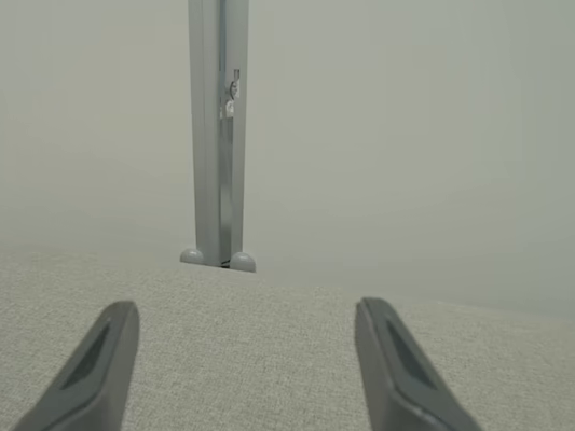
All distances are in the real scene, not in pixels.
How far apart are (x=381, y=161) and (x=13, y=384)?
0.528m

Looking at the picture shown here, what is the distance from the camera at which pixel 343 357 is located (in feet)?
1.109

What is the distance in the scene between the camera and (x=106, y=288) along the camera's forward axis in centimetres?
40.9

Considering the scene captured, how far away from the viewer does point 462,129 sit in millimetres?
670

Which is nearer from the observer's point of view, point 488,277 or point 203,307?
point 203,307

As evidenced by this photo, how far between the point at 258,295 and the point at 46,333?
0.162m

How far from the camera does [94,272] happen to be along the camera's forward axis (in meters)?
0.439

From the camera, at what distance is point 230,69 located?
70.9cm

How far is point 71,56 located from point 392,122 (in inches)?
17.34

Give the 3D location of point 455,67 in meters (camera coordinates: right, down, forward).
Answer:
(0.192, -0.169, 0.650)

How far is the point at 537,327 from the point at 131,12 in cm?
59.5

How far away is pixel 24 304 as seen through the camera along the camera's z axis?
36.8 centimetres

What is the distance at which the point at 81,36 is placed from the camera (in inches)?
28.33

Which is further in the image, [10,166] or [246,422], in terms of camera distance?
[10,166]

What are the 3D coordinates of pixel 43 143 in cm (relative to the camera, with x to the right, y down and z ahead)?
(-36.8, -10.9, 78.6)

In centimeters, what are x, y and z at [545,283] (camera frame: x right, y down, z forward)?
(33.0, 8.9, 70.7)

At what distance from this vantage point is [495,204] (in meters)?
0.688

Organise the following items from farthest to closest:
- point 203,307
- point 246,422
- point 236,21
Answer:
point 236,21, point 203,307, point 246,422

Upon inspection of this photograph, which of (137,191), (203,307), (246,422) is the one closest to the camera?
(246,422)

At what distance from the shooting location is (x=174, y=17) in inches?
27.11

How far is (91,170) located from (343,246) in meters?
0.389

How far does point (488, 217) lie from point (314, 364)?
17.54 inches

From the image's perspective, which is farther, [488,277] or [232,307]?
[488,277]
